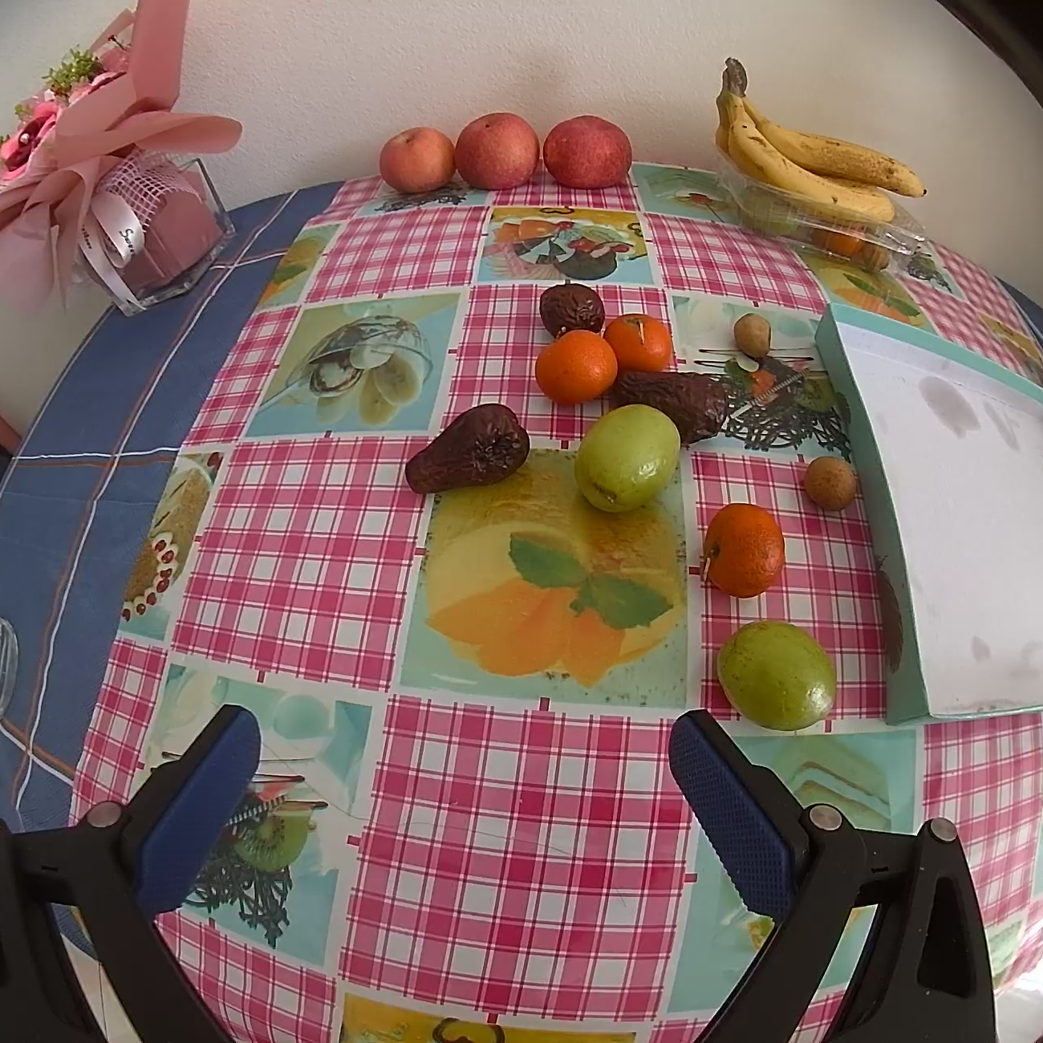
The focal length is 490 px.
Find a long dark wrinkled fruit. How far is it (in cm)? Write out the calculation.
Position in the image: (484, 443)
Edge pixels: (412, 488), (519, 423)
Apparent size = √((519 - 412)² + (488 - 423)²) = 125 px
Actual size ≈ 5.4 cm
Distance from the camera = focal length · actual size / apparent size = 490 · 5.4 / 125 = 21.2 cm
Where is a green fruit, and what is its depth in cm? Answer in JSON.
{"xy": [627, 454], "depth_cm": 17.9}
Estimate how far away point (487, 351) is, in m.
0.255
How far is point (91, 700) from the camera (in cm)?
21.2
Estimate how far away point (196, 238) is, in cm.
35.0
